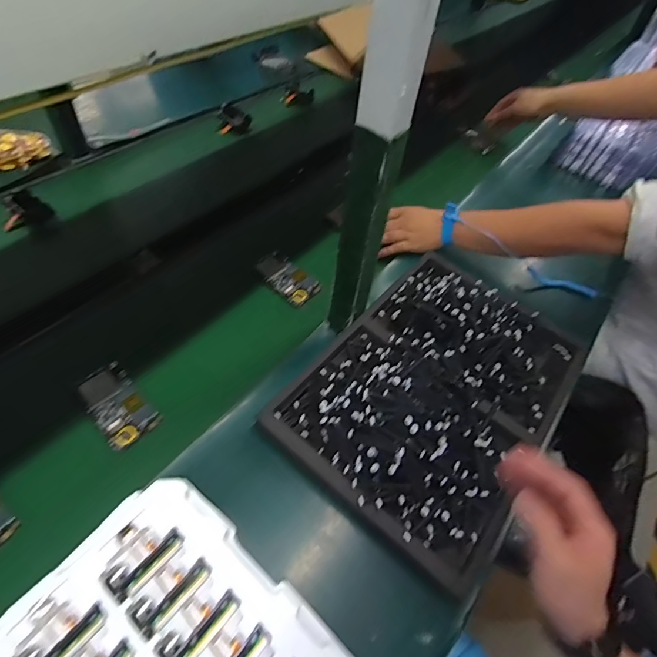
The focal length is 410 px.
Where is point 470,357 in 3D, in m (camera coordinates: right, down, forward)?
(0.197, 0.040, 0.569)

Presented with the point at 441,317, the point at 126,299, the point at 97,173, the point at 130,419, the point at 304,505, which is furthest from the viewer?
the point at 97,173

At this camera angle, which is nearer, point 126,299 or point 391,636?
point 391,636

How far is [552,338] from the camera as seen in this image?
646 millimetres

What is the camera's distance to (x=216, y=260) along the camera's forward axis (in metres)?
0.673

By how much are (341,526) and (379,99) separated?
44.9 cm

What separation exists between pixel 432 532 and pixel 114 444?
390 millimetres

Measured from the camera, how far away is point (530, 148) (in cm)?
106.5

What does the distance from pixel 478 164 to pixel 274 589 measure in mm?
1043

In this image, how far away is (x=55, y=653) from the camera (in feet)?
1.079

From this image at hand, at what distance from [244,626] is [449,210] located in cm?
67.5

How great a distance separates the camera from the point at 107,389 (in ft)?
1.794

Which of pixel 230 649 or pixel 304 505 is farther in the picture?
pixel 304 505

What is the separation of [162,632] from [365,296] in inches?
16.95

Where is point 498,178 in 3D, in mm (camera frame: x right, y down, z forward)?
(439, -388, 1057)

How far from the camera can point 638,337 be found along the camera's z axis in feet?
2.701

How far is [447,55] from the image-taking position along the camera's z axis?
108.5 cm

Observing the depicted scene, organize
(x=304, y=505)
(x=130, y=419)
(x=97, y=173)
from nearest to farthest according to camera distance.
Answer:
(x=304, y=505) → (x=130, y=419) → (x=97, y=173)

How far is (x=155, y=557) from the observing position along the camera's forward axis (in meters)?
0.376

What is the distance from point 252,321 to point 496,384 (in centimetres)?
39.0

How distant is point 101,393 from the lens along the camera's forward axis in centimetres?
54.2

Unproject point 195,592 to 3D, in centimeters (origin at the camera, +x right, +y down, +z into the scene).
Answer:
(-11.9, 23.7, 36.8)

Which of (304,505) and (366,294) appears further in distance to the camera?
(366,294)
